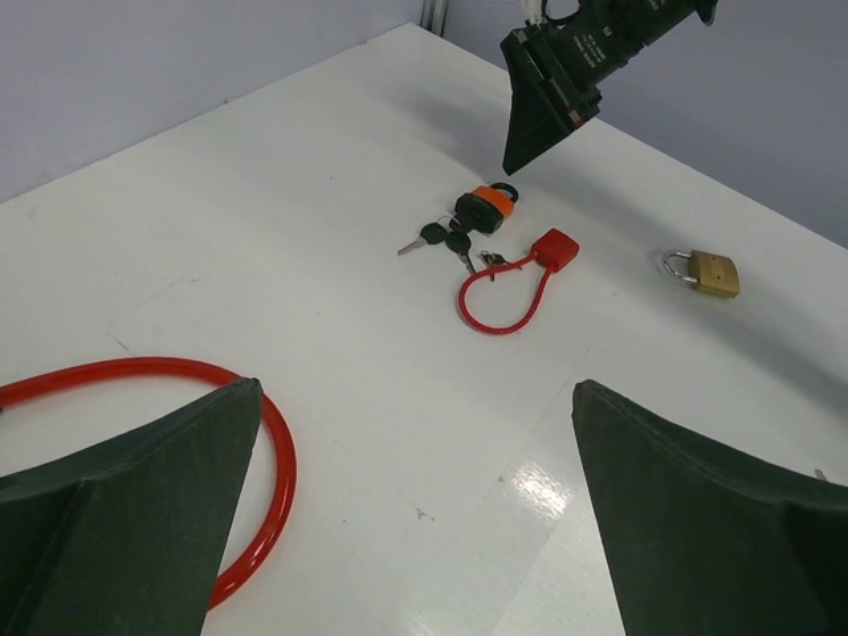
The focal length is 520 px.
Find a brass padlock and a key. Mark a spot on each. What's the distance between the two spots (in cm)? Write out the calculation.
Brass padlock: at (713, 274), depth ~ 48.6 cm
Key: at (433, 232), depth ~ 47.8 cm
Difference across the image ~ 26.9 cm
Depth difference = 48.6 - 47.8 = 0.8 cm
Straight-line distance = sqrt(difference across the image**2 + depth difference**2) = sqrt(26.9**2 + 0.8**2) = 26.9 cm
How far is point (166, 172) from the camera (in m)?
0.480
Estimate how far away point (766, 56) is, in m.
0.559
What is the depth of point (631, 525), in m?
0.108
